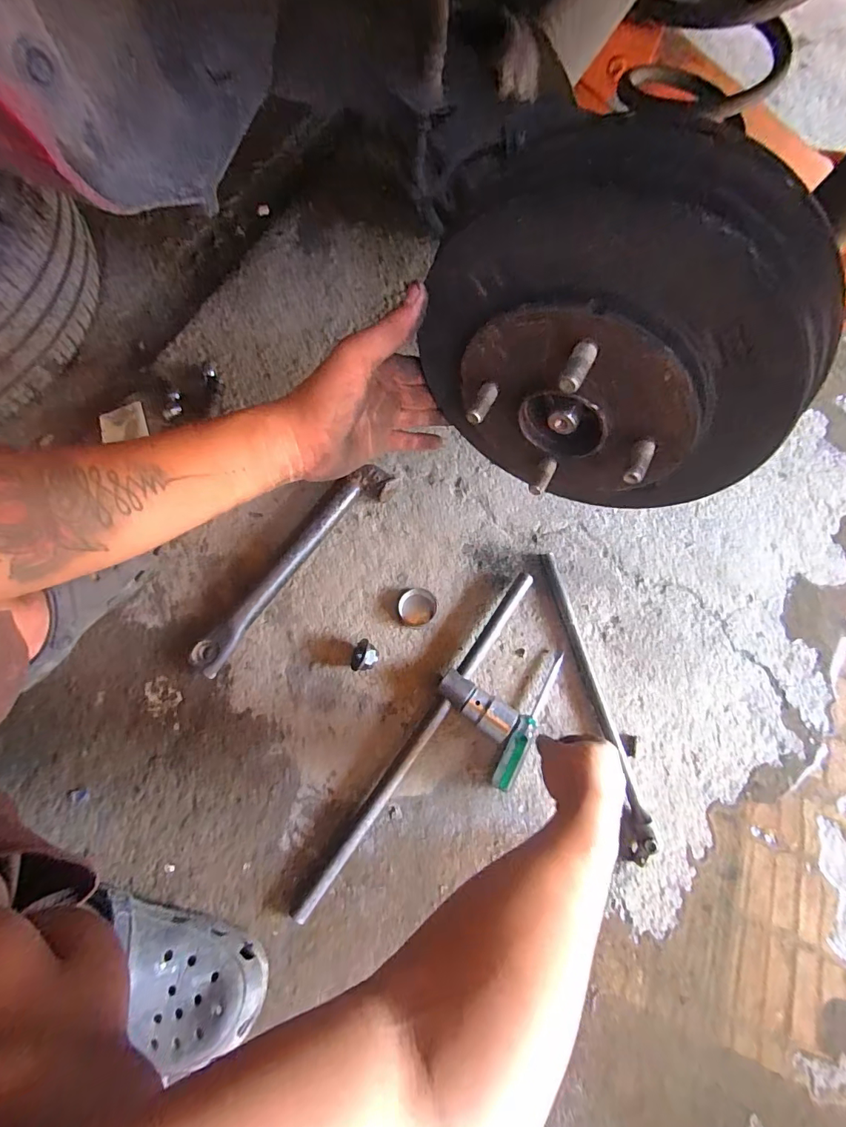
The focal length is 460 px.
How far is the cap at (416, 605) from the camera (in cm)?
59.8
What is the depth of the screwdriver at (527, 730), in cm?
55.5
